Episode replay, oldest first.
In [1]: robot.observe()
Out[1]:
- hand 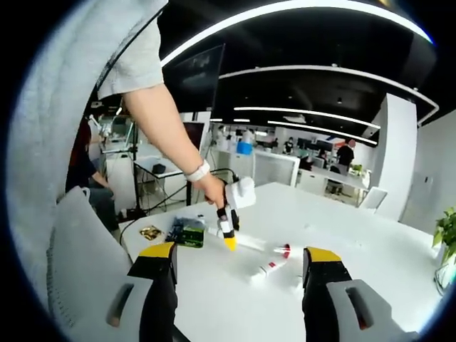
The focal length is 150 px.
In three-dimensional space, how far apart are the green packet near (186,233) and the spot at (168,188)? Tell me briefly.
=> Looks like 5.7 feet.
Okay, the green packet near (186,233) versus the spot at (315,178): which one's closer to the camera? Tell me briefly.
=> Looks like the green packet near (186,233).
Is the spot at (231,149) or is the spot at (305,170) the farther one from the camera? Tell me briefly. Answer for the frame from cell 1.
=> The spot at (231,149).
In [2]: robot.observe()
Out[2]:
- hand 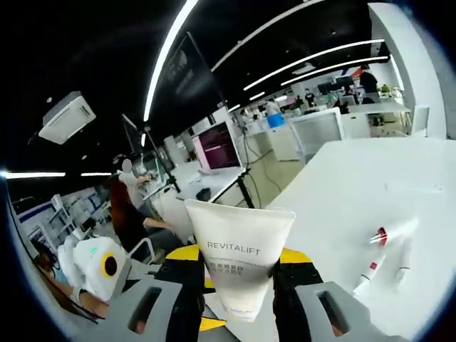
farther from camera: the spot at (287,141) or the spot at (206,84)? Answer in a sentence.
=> The spot at (287,141) is more distant.
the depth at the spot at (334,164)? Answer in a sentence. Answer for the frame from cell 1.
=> Its depth is about 10.8 feet.
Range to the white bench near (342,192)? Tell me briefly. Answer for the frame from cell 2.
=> 1.4 feet, roughly.
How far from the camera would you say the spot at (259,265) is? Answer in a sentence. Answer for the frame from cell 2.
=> I'd say 0.3 feet.
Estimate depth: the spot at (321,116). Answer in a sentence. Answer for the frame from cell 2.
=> That's 3.0 feet.
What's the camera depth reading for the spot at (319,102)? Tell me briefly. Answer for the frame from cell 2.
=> About 13.4 feet from the camera.
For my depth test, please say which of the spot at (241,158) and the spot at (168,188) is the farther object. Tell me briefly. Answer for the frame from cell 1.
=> Probably the spot at (241,158).
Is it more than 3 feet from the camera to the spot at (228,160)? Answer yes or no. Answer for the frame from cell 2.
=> No.
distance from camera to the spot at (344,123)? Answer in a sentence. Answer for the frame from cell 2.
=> It's about 5.4 feet away.
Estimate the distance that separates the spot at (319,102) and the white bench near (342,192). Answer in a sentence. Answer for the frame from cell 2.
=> They're about 16.7 feet apart.
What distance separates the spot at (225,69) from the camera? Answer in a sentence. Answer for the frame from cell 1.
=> I'd say 9.2 feet.
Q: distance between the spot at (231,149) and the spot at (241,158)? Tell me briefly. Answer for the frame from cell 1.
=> roughly 1.6 feet
